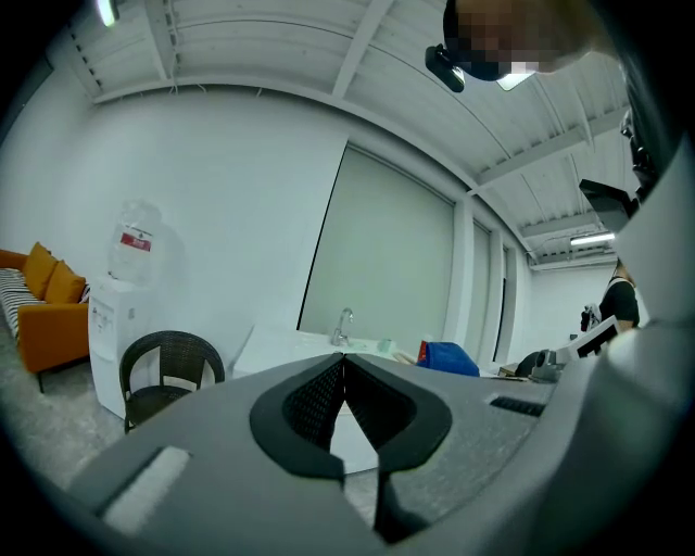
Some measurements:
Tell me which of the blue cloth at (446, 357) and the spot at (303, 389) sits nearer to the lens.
Should be the spot at (303, 389).

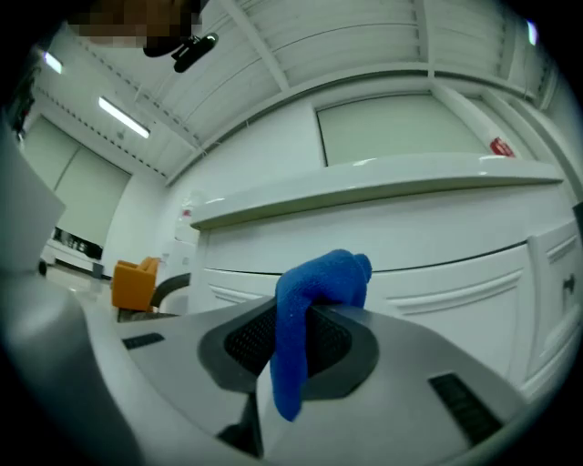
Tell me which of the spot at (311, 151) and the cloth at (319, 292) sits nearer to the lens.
Should be the cloth at (319, 292).

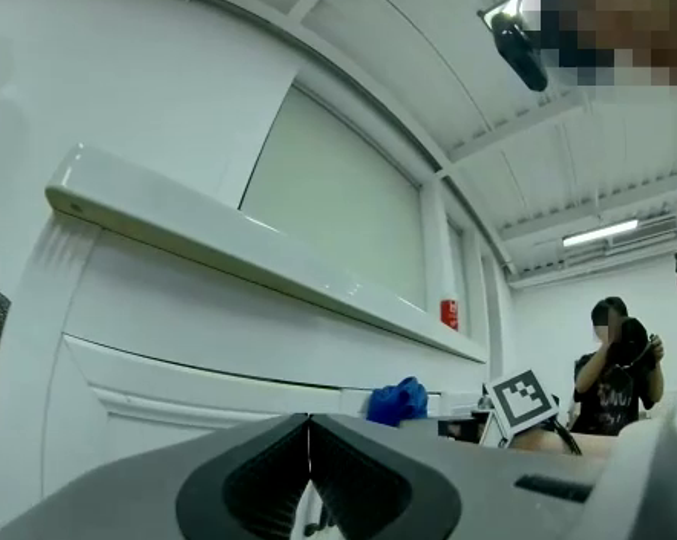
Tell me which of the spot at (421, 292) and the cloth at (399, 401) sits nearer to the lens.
Should be the cloth at (399, 401).

